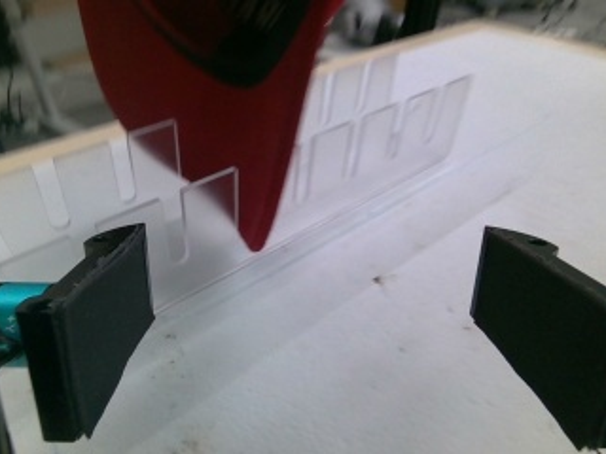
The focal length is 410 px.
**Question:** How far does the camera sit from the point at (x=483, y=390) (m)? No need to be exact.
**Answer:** The depth is 0.19 meters.

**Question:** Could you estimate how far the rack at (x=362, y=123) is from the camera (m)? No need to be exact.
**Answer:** Close to 0.24 meters.

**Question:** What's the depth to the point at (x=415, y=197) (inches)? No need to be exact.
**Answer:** About 12 inches.

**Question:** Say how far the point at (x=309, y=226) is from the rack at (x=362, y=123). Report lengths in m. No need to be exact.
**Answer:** Roughly 0.07 meters in a straight line.

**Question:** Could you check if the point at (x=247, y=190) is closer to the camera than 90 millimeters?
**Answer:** Nope

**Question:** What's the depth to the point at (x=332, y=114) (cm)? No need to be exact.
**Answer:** Around 32 centimeters.

